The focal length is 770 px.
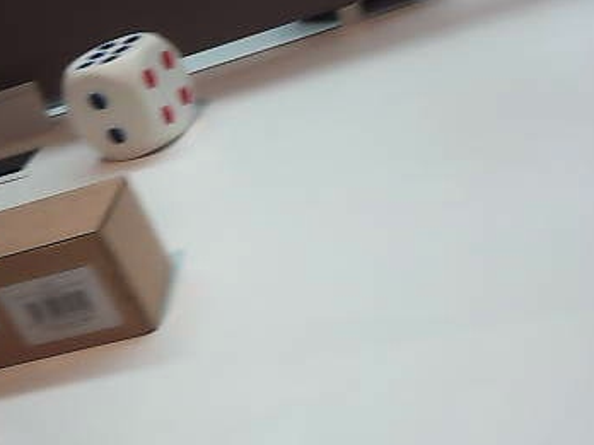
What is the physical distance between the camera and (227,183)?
1.779ft

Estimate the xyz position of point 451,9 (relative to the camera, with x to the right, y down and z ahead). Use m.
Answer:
(0.134, -0.186, 0.697)

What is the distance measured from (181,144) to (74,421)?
318mm

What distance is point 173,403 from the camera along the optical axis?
0.356 meters

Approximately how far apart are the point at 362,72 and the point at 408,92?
0.076 m

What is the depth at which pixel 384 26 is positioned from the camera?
2.351ft

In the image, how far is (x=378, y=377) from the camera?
0.327 metres

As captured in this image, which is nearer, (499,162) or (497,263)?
(497,263)

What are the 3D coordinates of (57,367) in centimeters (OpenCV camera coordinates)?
(-13.1, 7.9, 41.4)

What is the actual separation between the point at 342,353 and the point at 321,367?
1.1cm

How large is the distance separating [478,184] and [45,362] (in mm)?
258

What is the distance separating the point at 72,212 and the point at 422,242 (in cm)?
18.5

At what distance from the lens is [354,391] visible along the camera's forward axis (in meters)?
0.325

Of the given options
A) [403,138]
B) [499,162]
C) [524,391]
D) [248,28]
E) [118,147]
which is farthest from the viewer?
[248,28]

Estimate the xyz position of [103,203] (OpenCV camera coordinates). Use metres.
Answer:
(-0.103, -0.010, 0.406)

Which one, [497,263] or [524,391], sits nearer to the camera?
[524,391]

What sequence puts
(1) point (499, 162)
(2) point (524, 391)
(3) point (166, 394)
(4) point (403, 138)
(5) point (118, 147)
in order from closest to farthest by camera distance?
1. (2) point (524, 391)
2. (3) point (166, 394)
3. (1) point (499, 162)
4. (4) point (403, 138)
5. (5) point (118, 147)

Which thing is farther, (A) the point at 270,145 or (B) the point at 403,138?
(A) the point at 270,145

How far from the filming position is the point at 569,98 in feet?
1.587

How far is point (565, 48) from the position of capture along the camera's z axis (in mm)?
546

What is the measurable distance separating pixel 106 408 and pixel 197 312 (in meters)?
0.072

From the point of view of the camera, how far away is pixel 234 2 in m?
0.745

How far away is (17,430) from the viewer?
37.6cm
